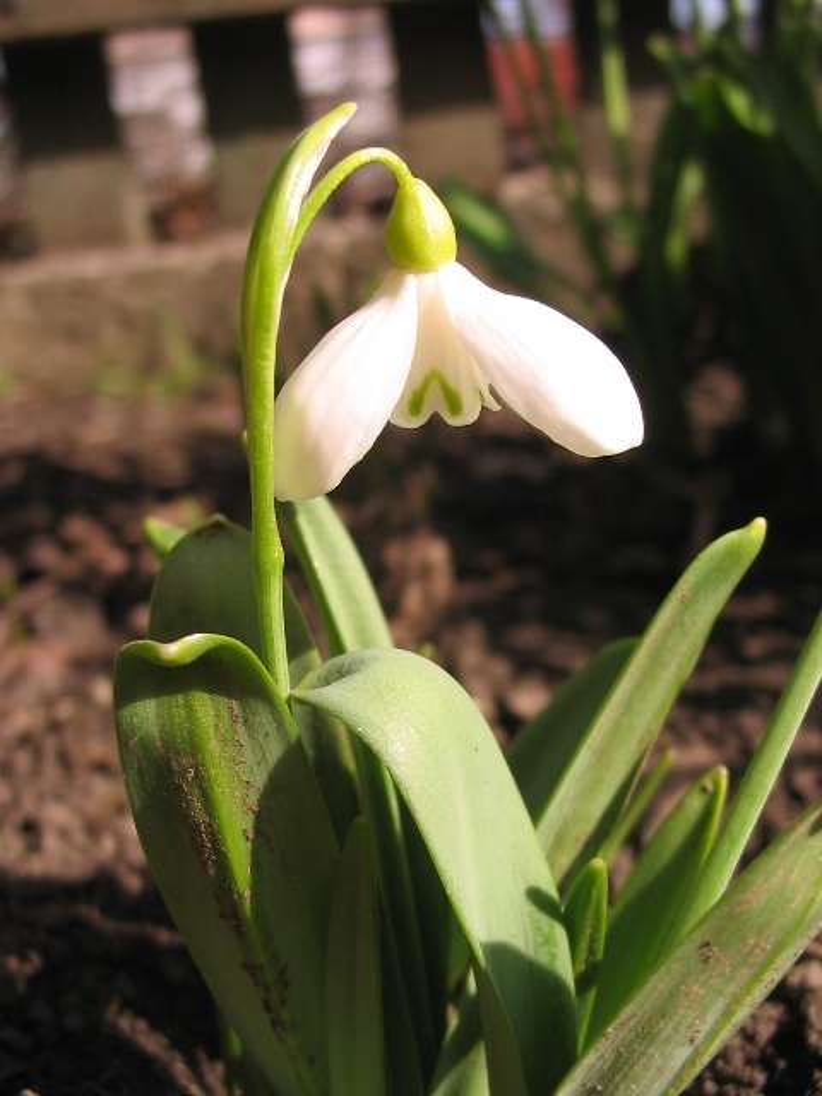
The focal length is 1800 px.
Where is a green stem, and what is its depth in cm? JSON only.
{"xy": [264, 346], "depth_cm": 18.6}
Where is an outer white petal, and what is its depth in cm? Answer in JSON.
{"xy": [345, 393], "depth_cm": 18.3}
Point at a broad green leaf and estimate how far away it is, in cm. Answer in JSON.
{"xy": [377, 786], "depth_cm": 21.7}
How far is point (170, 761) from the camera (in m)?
0.188
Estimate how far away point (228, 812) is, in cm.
19.1
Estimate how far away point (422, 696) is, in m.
0.188
